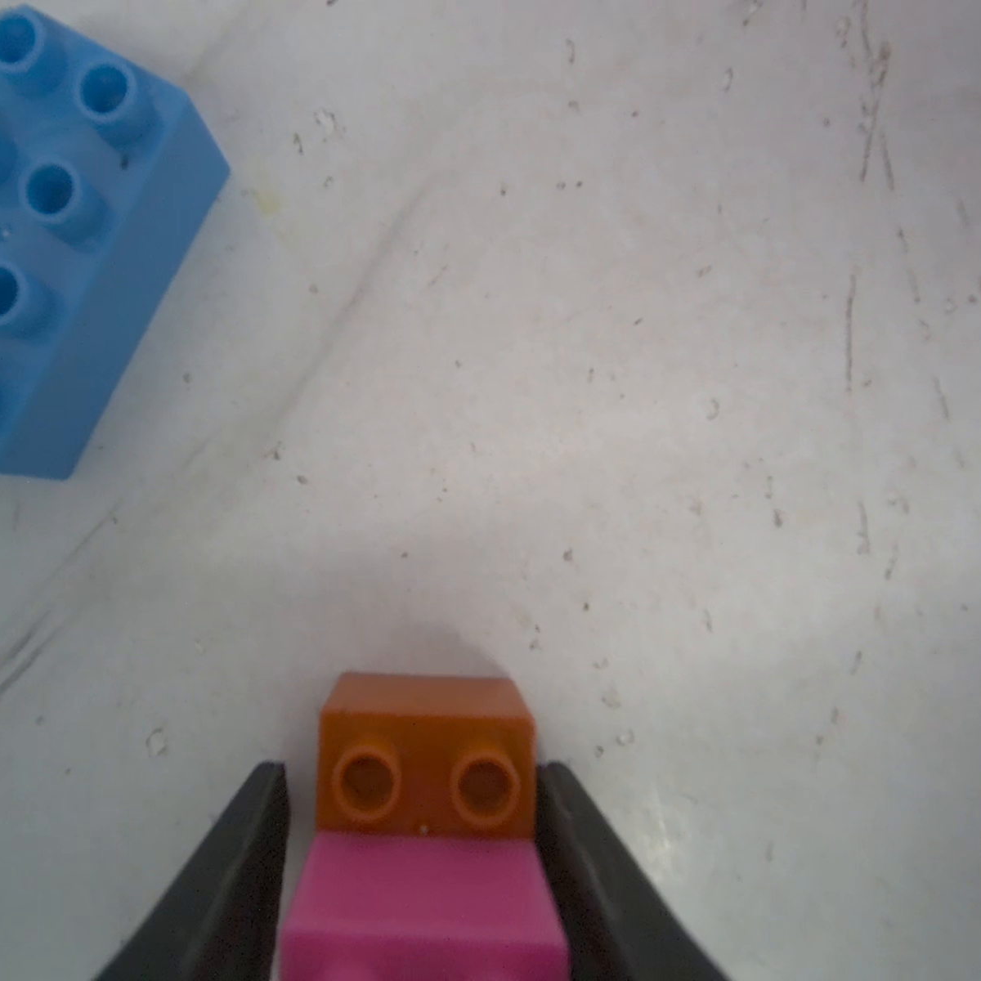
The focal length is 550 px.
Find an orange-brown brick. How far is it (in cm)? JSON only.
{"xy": [427, 744], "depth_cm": 7.8}
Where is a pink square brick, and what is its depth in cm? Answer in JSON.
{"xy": [405, 907], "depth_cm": 6.6}
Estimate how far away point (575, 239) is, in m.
0.102
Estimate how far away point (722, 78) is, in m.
0.104
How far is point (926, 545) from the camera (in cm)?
9.8
